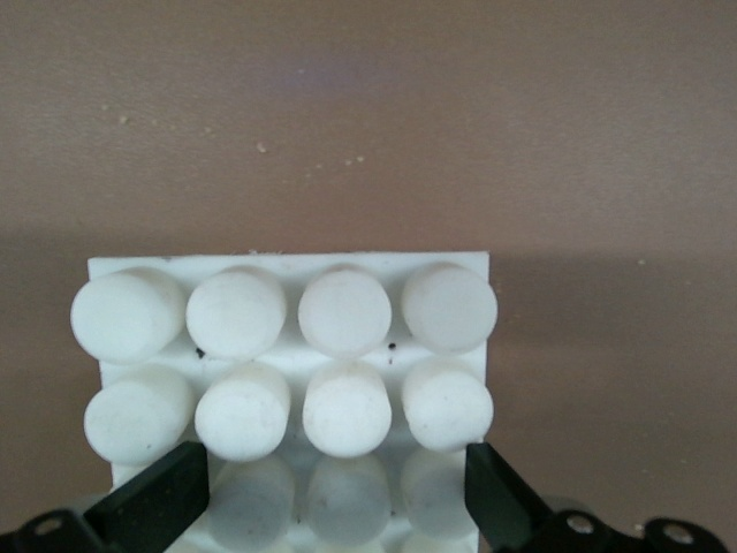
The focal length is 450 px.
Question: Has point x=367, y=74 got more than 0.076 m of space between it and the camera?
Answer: Yes

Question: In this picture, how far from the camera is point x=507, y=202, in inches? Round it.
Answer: 6 in

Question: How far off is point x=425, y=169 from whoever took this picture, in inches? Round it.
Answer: 6 in

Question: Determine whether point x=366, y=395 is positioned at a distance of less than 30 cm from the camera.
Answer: Yes

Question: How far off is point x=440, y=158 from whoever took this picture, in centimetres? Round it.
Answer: 14 cm

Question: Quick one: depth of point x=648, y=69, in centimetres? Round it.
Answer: 14 cm

